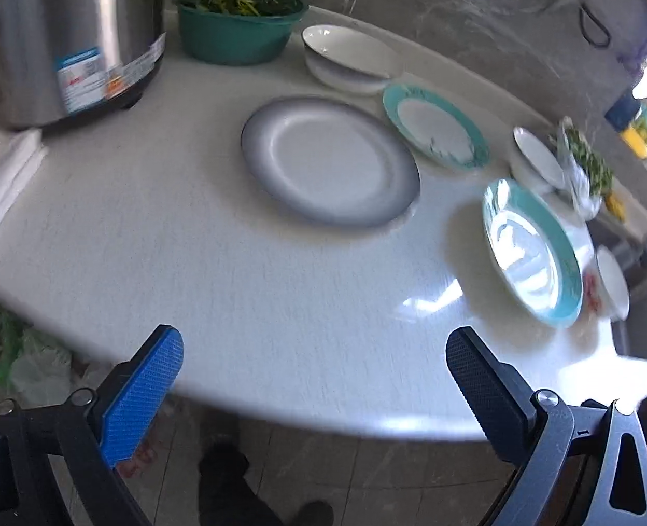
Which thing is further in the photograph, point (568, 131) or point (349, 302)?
point (568, 131)

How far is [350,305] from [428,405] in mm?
141

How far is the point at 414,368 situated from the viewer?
0.32 meters

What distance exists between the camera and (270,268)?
323 mm

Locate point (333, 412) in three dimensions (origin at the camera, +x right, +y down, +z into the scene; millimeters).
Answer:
(10, 141, 277)

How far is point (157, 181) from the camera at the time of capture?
32.0 centimetres

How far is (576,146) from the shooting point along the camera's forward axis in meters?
0.53

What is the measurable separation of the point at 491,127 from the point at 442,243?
41.0cm

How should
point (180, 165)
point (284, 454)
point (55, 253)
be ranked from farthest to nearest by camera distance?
point (284, 454) → point (180, 165) → point (55, 253)

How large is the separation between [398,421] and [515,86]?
0.71 meters

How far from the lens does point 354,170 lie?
417mm

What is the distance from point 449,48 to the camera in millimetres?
513

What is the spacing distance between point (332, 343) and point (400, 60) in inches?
19.97

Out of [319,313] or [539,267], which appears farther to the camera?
[539,267]

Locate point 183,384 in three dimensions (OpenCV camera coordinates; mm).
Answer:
(-122, 109, 247)

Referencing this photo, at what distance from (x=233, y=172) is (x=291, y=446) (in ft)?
2.88

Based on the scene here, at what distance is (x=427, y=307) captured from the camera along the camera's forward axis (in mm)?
358

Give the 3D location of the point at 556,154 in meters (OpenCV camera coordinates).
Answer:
(0.530, -0.231, 0.549)

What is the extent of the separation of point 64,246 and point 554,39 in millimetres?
898

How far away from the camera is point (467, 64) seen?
21.22 inches

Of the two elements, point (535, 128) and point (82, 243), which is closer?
point (82, 243)

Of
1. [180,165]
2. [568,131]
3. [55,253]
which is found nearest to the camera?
[55,253]

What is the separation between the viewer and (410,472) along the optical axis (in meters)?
0.95
